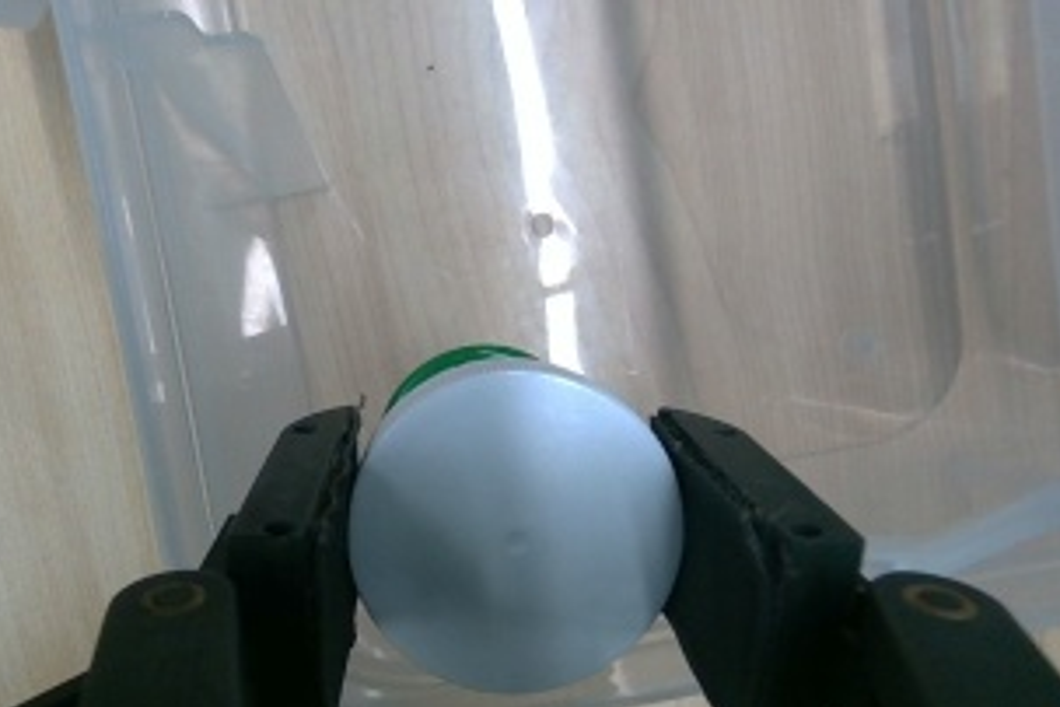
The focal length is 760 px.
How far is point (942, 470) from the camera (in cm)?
20.6
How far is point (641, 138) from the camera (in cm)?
19.5
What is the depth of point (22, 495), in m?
0.200
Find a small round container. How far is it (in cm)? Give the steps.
Pixel: (516, 526)
Edge pixels: (368, 456), (662, 603)
Size in the image = √((662 − 368)² + (603 − 456)²) = 329 px
Actual size ≈ 3.8 cm
Depth = focal length × actual size ÷ size in the image = 760 × 3.8 ÷ 329 = 8.8 cm
